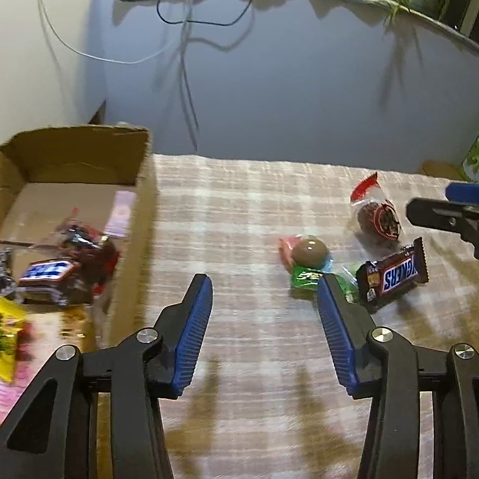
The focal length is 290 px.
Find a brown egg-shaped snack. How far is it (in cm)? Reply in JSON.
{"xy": [310, 252], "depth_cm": 21.2}
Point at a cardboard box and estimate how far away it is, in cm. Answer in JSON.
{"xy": [47, 168], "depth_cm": 23.0}
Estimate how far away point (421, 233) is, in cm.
27.9
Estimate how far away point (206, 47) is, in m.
0.559
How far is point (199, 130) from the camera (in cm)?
71.9
